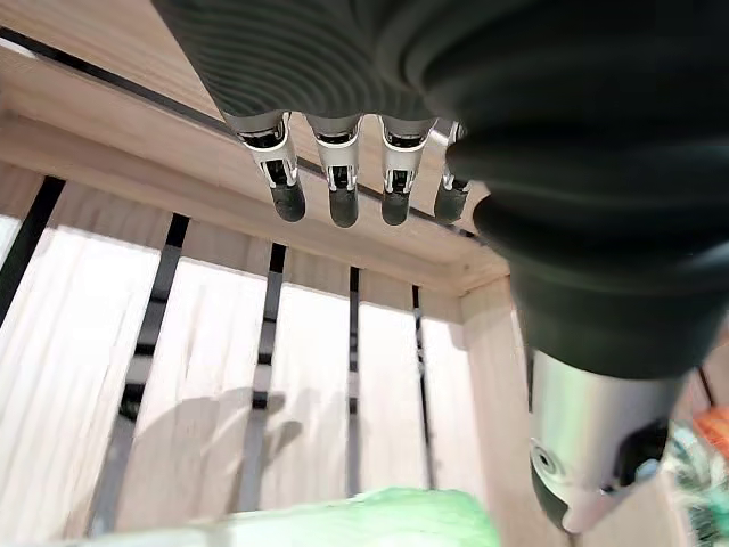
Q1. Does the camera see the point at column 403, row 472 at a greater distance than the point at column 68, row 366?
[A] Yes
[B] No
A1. [A] Yes

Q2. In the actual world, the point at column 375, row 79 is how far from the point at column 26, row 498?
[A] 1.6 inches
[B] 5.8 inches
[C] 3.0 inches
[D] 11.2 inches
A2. [D] 11.2 inches

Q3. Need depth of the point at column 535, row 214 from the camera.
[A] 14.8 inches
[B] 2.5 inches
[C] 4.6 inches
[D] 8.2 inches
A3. [B] 2.5 inches

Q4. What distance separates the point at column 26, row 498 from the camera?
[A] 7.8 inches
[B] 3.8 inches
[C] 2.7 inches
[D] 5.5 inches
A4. [A] 7.8 inches

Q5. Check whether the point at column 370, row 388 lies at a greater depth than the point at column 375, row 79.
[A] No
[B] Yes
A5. [B] Yes

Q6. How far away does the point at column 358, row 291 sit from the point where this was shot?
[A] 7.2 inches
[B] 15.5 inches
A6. [B] 15.5 inches

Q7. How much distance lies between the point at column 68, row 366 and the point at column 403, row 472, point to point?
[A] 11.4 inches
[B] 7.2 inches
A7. [A] 11.4 inches

